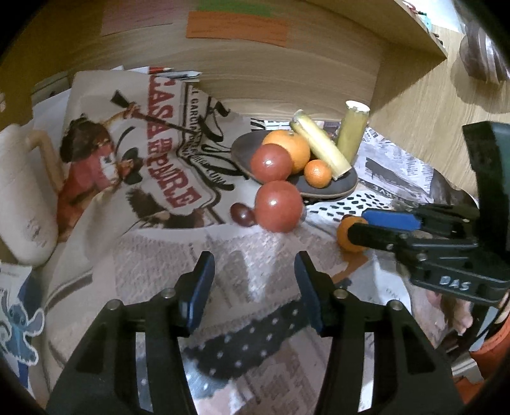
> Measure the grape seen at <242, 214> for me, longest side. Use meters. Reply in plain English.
Tip to tip, the grape seen at <242, 214> measures about 0.029 meters.
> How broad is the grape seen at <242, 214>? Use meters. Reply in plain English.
A gripper closing on the grape seen at <242, 214> needs an opening of about 0.020 meters.
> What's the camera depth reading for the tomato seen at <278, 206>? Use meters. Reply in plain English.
The distance between the lens and the tomato seen at <278, 206> is 0.168 meters.
